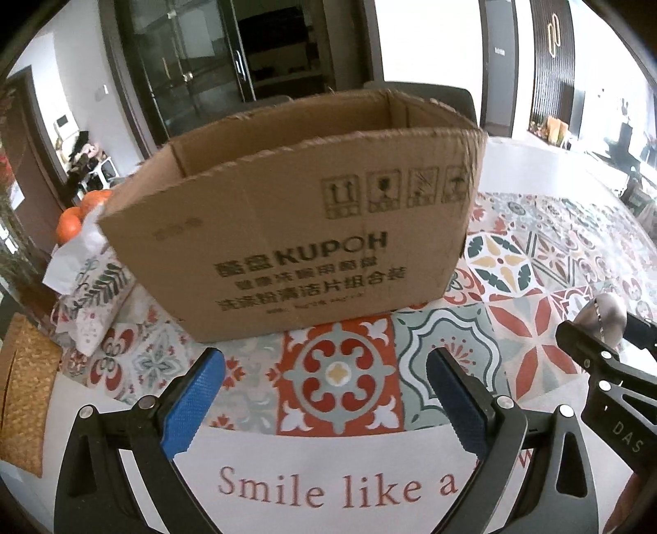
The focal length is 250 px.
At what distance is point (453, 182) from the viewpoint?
0.12 metres

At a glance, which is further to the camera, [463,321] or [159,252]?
[463,321]

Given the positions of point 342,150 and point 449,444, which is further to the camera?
point 449,444

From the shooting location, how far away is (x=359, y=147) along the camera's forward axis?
9.8cm

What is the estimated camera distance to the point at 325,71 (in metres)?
1.15

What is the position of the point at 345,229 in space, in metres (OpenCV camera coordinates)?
(0.011, -0.027, 0.132)

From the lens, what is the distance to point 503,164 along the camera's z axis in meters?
0.37

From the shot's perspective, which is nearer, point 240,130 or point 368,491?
point 368,491

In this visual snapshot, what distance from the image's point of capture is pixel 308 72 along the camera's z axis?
2.23 metres

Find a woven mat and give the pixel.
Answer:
(25, 390)

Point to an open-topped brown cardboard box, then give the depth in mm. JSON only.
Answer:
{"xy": [288, 229], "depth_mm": 128}

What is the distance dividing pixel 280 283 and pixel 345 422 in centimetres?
10.8

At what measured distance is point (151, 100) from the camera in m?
1.01

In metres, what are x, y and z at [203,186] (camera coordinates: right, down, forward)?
(-0.056, -0.042, 0.100)

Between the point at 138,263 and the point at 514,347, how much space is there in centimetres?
28.9

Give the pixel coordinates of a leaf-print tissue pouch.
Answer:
(94, 295)

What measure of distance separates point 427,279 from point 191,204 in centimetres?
16.3

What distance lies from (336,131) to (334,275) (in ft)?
0.50

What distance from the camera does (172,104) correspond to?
109.0cm

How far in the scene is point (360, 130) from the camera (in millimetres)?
217
